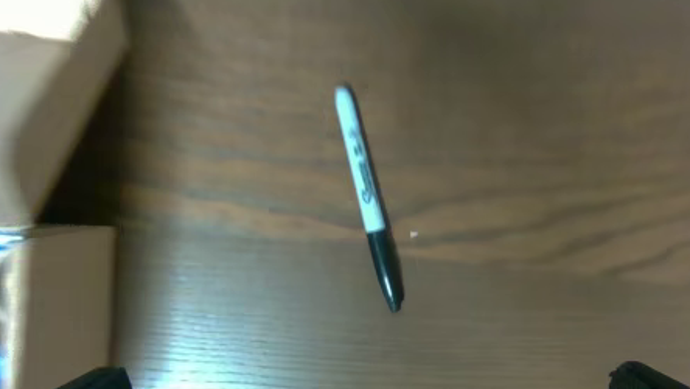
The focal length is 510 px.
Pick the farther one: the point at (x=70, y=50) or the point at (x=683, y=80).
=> the point at (x=683, y=80)
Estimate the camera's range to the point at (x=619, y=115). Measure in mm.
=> 326 millimeters
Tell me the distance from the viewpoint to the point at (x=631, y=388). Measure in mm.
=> 82 millimeters
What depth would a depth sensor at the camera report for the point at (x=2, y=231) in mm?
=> 198 millimeters
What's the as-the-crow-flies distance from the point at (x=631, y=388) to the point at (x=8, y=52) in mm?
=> 314 millimeters
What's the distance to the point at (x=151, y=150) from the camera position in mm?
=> 301 millimeters
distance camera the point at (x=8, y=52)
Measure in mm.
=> 273 millimeters
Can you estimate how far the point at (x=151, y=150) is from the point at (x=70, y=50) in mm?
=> 86 millimeters
